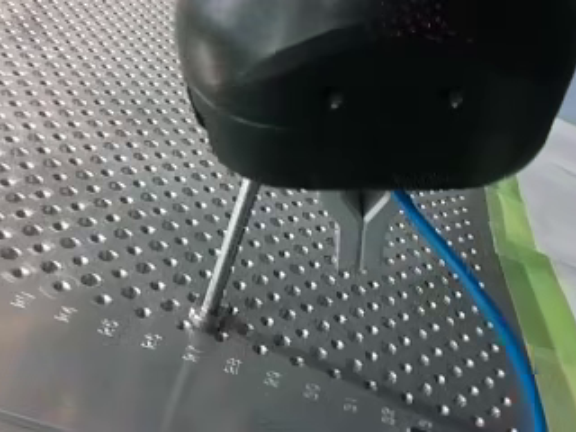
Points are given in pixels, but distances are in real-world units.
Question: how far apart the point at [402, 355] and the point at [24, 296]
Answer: 193 millimeters

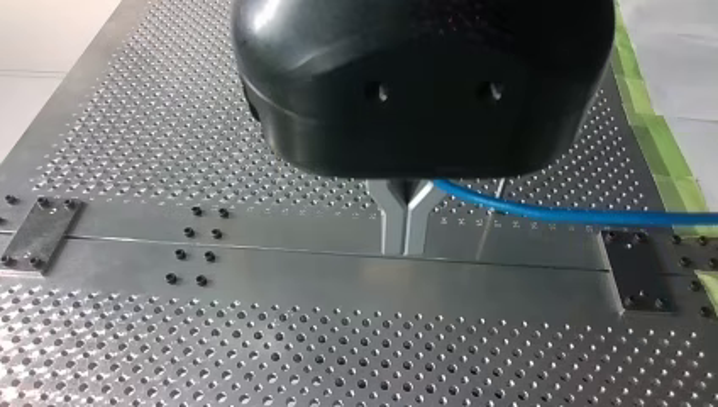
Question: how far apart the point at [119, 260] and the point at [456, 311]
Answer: 347 millimeters

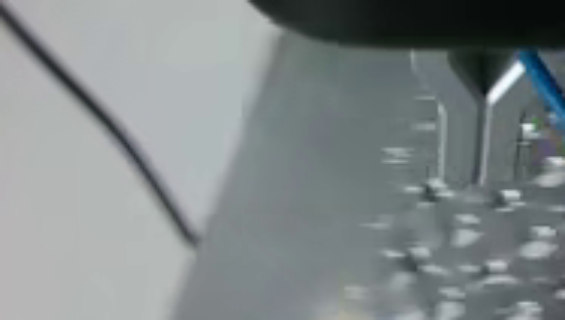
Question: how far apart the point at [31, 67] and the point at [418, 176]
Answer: 139 millimeters

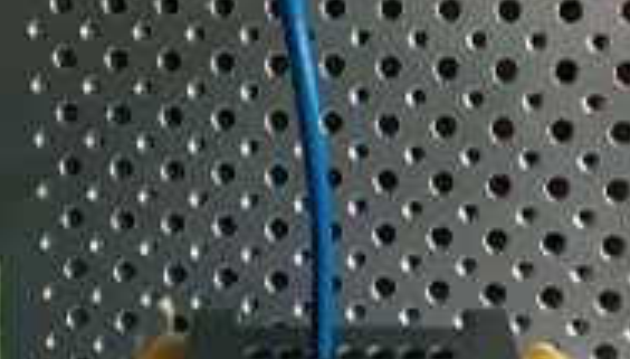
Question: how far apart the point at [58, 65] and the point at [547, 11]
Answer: 178 millimeters

